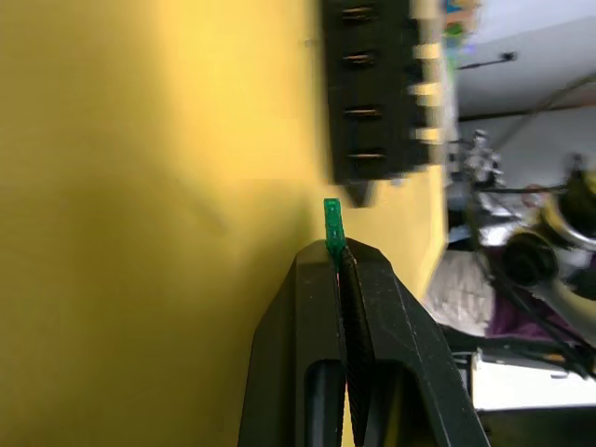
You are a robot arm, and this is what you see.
the fuse box located at x=372, y=93 camera distance ... 11.9 cm.
the point at x=326, y=150 camera depth ... 13.5 cm.
distance the fuse box located at x=372, y=93 to the point at x=53, y=352 ... 10.8 cm.
camera proximity the point at x=194, y=341 vs the point at x=53, y=352 ... The point at x=53, y=352.
the point at x=413, y=130 depth value ... 12.1 cm.
the point at x=407, y=108 depth ... 12.0 cm.
the point at x=147, y=124 distance from viewpoint ... 6.5 cm.
